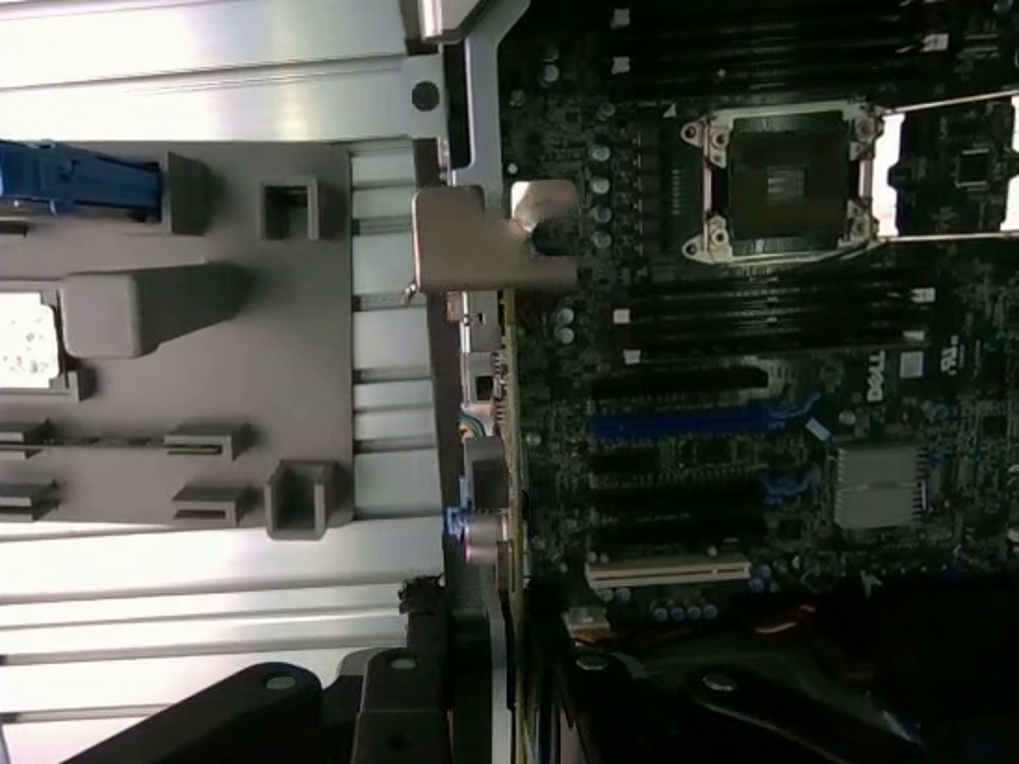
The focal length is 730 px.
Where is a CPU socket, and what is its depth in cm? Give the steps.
Location: (789, 167)
Edges: (705, 184), (872, 182)
Size in pixels = sqrt((872 - 705)**2 + (184 - 182)**2) = 167 px
Real size ~ 8.0 cm
Distance from the camera = focal length * real size / size in pixels = 730 * 8.0 / 167 = 35.0 cm
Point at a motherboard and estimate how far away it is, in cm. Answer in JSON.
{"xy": [778, 390], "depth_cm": 37.9}
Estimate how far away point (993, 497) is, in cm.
39.0
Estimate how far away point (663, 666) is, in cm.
38.0
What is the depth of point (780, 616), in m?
0.373
